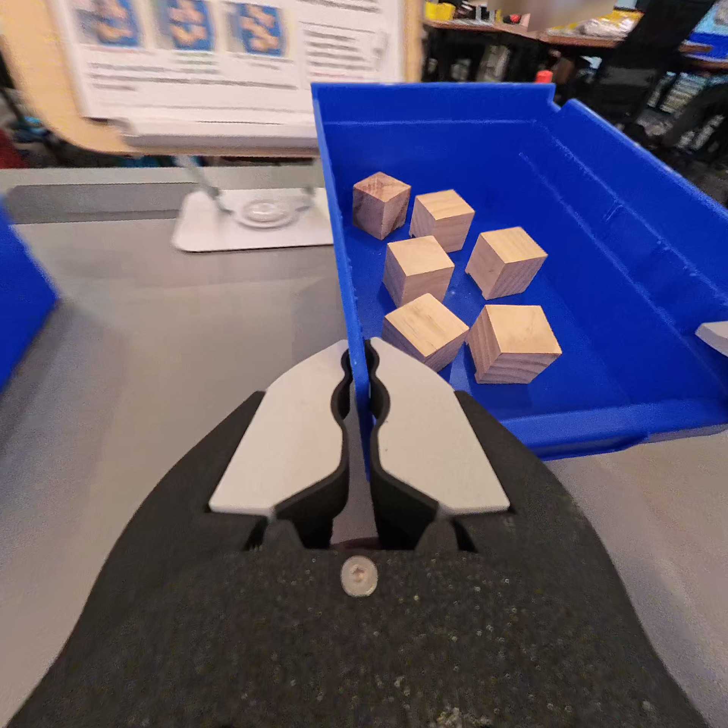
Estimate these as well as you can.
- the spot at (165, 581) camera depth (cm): 5
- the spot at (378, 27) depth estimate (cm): 28
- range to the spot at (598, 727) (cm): 4
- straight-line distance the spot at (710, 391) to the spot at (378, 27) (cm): 39
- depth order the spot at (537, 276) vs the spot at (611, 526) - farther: spot at (537, 276)
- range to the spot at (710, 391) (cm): 17
